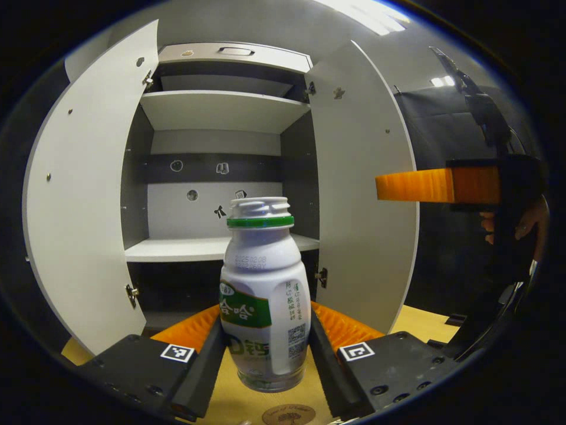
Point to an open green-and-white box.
Not in this picture

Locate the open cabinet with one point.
[219, 112]

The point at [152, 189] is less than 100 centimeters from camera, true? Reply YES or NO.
YES

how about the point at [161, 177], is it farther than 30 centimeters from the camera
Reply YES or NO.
YES

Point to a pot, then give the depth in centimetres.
Pot not found

